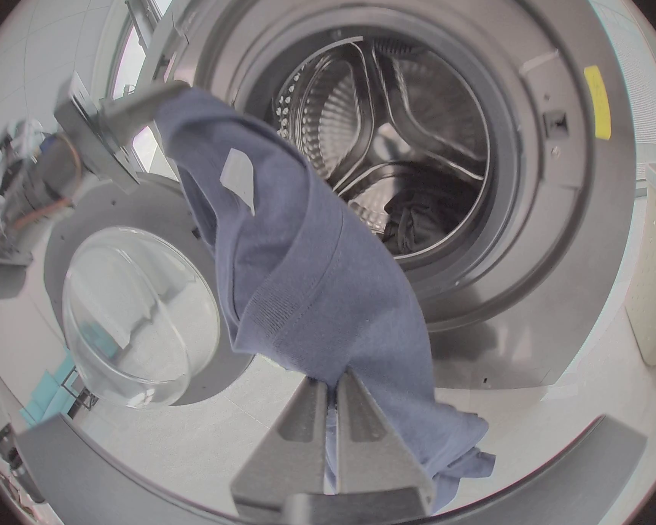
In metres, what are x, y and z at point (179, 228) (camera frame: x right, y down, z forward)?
(-0.213, -0.048, 0.241)

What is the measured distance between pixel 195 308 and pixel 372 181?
45.5 centimetres

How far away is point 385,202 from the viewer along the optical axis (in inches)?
18.68

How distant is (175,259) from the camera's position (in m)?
0.24

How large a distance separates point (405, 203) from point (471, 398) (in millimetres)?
427

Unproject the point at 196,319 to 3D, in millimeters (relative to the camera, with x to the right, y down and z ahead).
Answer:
(-205, 91, 269)

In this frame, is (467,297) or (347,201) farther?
(347,201)

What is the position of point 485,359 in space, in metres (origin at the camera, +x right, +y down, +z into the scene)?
(0.252, 0.156, 0.245)

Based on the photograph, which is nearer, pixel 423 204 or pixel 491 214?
pixel 491 214

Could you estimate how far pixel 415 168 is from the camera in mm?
386

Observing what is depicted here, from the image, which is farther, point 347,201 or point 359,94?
point 347,201

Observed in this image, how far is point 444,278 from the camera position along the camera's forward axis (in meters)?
0.20

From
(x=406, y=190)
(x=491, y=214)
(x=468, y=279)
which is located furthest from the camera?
(x=406, y=190)

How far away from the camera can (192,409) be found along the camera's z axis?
0.60 metres

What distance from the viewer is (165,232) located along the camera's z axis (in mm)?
234

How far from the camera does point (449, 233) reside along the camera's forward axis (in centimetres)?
24.3

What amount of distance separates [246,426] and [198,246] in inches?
22.84

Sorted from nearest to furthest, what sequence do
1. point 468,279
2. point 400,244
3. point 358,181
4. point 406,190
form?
point 468,279 → point 400,244 → point 406,190 → point 358,181

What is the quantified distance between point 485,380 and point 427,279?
11.08 inches

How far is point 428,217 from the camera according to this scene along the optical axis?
307 millimetres

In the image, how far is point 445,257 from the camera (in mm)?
223

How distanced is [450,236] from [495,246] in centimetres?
8.8

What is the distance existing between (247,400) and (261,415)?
0.331 feet
